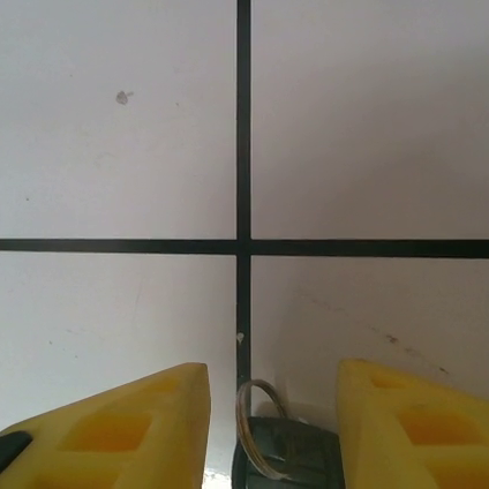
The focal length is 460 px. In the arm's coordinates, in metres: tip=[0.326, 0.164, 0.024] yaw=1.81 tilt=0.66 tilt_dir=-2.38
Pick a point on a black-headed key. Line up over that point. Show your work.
Black-headed key: pixel (286, 460)
Spot straight below the gripper: (295, 369)
Offset right in the image ≈ -0.002 m
Offset up in the image ≈ -0.021 m
Image right, in the arm's axes = (cos(yaw), sin(yaw)) = (cos(1.81), sin(1.81)) = (-0.237, 0.972)
Image up, in the arm's axes = (-sin(yaw), cos(yaw)) = (-0.972, -0.237)
Move = offset right * image right + offset up * image up = -0.002 * (-0.237, 0.972) + (-0.021) * (-0.972, -0.237) = (0.021, 0.003) m
New position = tip + move = (0.326, 0.164) + (0.021, 0.003) = (0.347, 0.167) m
Distance to move = sqrt(0.021^2 + 0.003^2) = 0.021 m
Lined up to begin with (within 0.02 m)? 0.021 >= 0.02, so no
